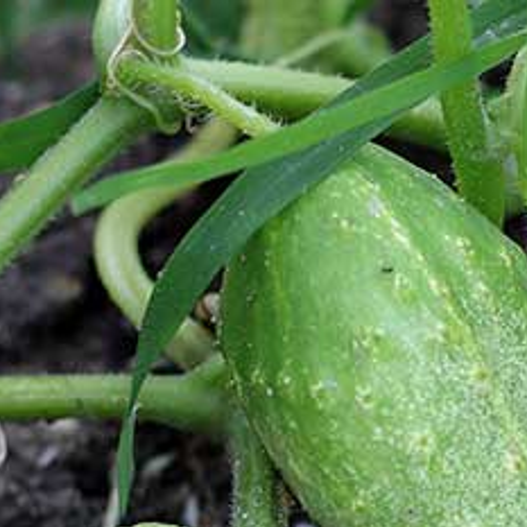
Query: Estimate the real-world distance between the large green cucumber at pixel column 467, row 467 and the grass blade at pixel column 304, row 132.
(A) 60 mm
(B) 37 mm
Result: A
Query: how far away is the grass blade at pixel column 304, row 132 from the camera in this shot
(A) 426 mm
(B) 1022 mm
(C) 660 mm
(D) 1584 mm
Result: A
